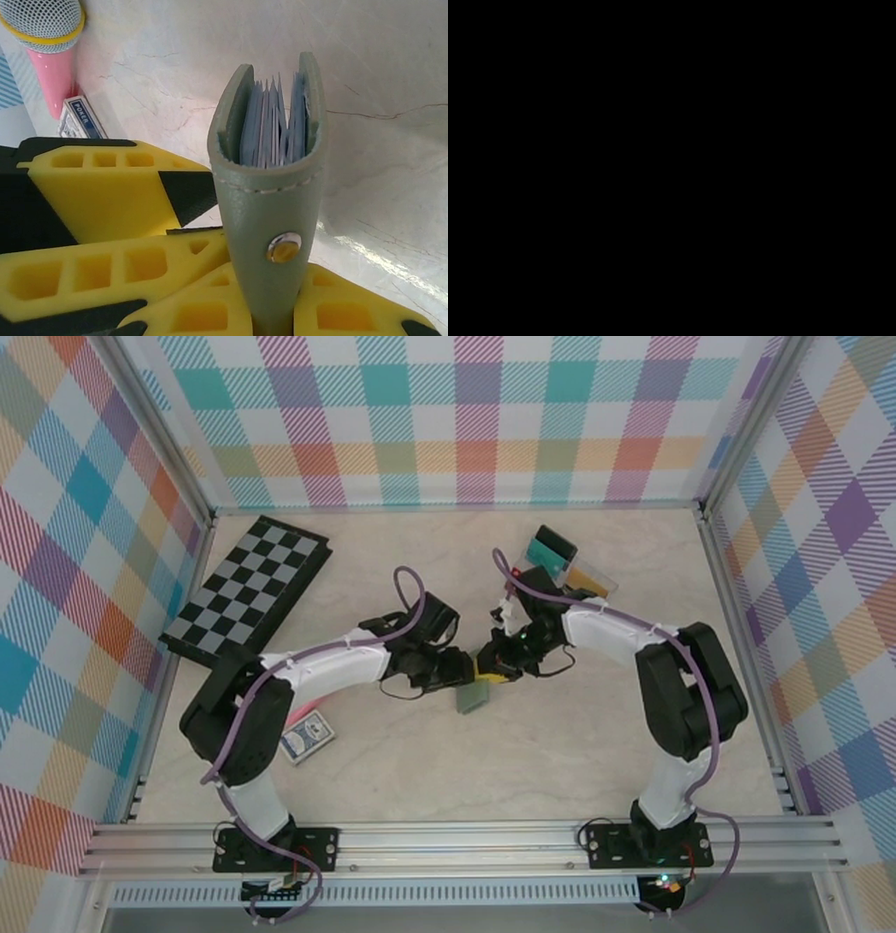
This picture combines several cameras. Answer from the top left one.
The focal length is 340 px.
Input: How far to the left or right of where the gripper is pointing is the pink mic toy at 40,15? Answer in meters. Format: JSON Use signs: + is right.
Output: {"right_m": -0.151}
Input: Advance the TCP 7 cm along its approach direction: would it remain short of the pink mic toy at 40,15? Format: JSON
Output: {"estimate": true}
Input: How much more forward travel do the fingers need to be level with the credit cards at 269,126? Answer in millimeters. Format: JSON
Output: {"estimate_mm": 6}
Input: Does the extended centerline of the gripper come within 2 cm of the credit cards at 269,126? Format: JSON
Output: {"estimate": false}
